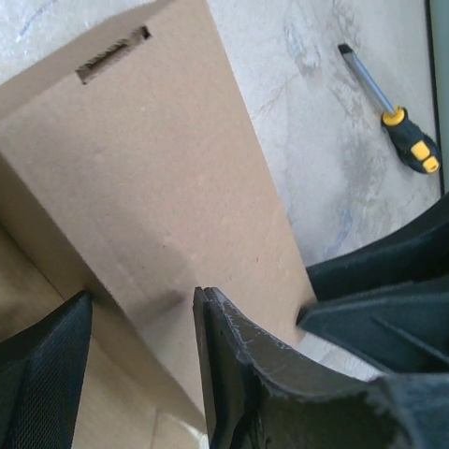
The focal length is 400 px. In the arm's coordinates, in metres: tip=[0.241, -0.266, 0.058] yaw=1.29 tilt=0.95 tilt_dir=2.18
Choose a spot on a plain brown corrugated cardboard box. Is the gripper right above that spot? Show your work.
Plain brown corrugated cardboard box: at (89, 184)
Spot straight below the gripper: (149, 293)
Error right in the image ~ -0.027 m
Error up in the image ~ 0.041 m
Image right, in the arm's axes = (cos(yaw), sin(yaw)) = (cos(1.29), sin(1.29)) = (0.277, 0.961)
Image up, in the arm's axes = (-sin(yaw), cos(yaw)) = (-0.961, 0.277)
Move = error right * image right + error up * image up = -0.027 * (0.277, 0.961) + 0.041 * (-0.961, 0.277) = (-0.047, -0.015) m
Target = tip + move = (0.241, -0.266) + (-0.047, -0.015) = (0.194, -0.281) m
Length of the move = sqrt((-0.047)**2 + (-0.015)**2) = 0.049 m
Lined up (within 0.02 m)? 0.049 >= 0.02, so no
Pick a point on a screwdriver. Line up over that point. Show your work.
Screwdriver: at (416, 147)
Spot straight below the gripper: (149, 293)
Error right in the image ~ 0.331 m
Error up in the image ~ 0.064 m
Image right, in the arm's axes = (cos(yaw), sin(yaw)) = (cos(1.29), sin(1.29)) = (0.277, 0.961)
Image up, in the arm's axes = (-sin(yaw), cos(yaw)) = (-0.961, 0.277)
Move = error right * image right + error up * image up = 0.331 * (0.277, 0.961) + 0.064 * (-0.961, 0.277) = (0.030, 0.336) m
Target = tip + move = (0.241, -0.266) + (0.030, 0.336) = (0.271, 0.070) m
Length of the move = sqrt(0.030**2 + 0.336**2) = 0.337 m
Lined up already (within 0.02 m)? 0.337 >= 0.02, so no
